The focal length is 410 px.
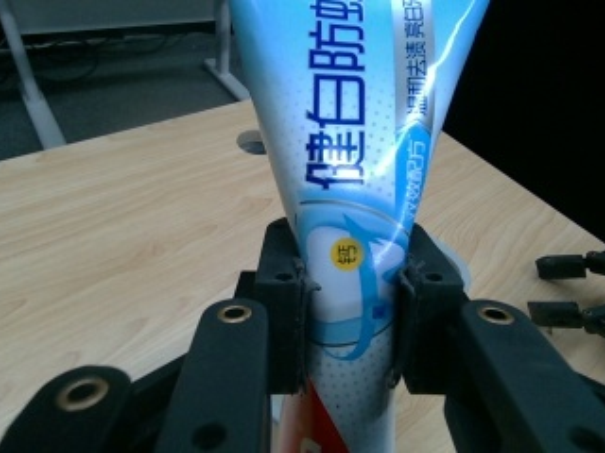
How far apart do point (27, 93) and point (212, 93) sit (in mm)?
673

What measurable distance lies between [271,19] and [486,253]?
1.325 feet

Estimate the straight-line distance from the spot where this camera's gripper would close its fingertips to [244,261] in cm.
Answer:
26.3

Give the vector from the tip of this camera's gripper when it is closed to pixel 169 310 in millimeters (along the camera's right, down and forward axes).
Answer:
(-114, 59, 209)

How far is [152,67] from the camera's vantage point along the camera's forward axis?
180.6 centimetres

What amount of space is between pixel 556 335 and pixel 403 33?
38.1 centimetres

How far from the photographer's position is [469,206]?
47.1 cm

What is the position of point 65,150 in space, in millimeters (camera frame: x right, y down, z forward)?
(-248, -80, 426)

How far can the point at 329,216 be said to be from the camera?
79 mm

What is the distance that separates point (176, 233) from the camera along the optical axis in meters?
0.376

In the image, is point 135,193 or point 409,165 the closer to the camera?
point 409,165

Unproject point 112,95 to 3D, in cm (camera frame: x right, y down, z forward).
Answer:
(-75.4, -52.1, 161.6)

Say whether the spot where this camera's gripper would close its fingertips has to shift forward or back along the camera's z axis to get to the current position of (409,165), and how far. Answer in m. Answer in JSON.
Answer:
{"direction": "back", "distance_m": 0.034}

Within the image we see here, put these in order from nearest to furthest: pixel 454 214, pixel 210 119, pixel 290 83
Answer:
pixel 290 83
pixel 454 214
pixel 210 119

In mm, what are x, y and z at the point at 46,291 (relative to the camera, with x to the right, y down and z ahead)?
(-199, 51, 316)

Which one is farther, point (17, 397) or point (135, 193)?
point (135, 193)

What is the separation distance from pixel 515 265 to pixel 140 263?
14.25 inches

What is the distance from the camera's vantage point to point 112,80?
1685mm

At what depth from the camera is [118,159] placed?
0.430m

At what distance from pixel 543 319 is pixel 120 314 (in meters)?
0.351

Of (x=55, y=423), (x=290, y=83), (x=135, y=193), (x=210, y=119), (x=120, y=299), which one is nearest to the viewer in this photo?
(x=55, y=423)

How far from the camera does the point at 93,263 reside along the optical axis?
1.116 feet

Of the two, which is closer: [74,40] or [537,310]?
[537,310]

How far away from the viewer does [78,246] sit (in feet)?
1.145

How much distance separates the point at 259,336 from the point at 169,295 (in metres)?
0.290

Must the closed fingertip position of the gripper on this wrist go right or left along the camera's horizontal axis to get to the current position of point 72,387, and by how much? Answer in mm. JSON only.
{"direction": "left", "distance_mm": 40}

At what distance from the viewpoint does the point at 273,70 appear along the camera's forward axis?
7.7 cm
